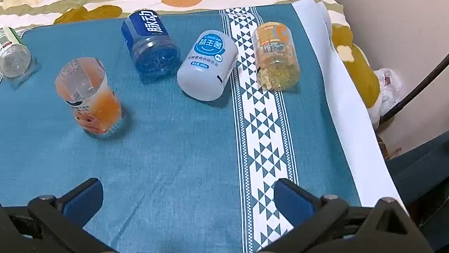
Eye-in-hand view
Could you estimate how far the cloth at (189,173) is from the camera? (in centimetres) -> 30.0 centimetres
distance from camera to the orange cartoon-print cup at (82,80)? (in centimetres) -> 26.4 centimetres
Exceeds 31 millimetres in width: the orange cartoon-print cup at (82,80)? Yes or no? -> yes
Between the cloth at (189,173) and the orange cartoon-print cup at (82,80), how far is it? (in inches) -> 6.1 inches
